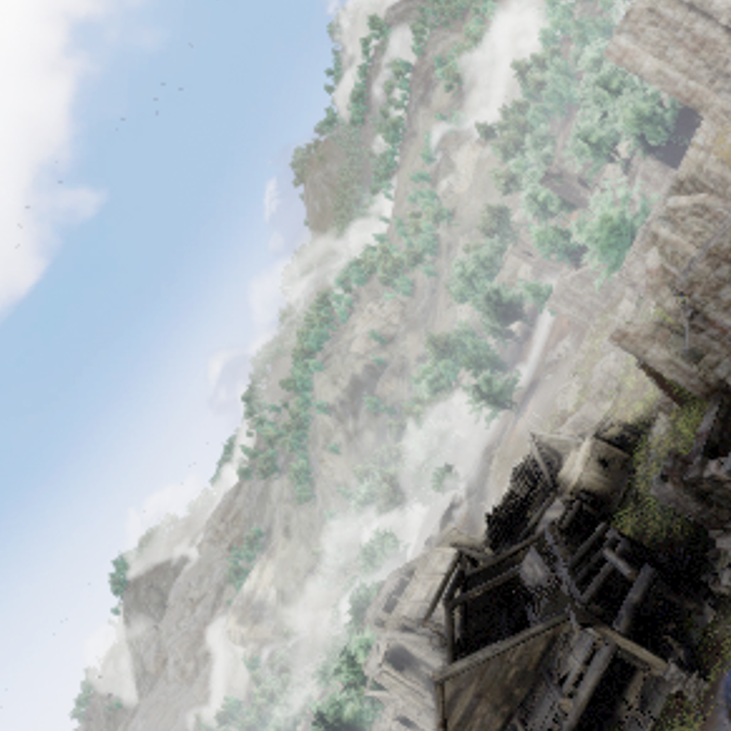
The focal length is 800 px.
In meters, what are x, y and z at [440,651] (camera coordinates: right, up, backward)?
(6.34, -20.39, -62.05)

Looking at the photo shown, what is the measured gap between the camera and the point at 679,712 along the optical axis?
2551 cm

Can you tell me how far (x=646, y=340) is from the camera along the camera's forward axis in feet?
93.8

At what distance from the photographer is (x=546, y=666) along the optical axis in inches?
1172

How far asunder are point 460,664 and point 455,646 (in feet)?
42.3

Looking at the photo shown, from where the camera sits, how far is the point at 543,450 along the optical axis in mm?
58909

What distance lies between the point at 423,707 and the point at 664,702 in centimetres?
4469

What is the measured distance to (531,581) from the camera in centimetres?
3701

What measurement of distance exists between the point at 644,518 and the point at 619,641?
13965 mm

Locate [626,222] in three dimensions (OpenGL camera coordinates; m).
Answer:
(23.86, 12.94, -68.58)

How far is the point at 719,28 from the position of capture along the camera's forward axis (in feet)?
108

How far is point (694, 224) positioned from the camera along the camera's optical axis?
30.1 meters

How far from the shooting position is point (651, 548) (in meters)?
34.7

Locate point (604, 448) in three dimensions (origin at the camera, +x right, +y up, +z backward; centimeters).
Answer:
(1621, -543, -5258)

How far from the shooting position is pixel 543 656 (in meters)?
29.9
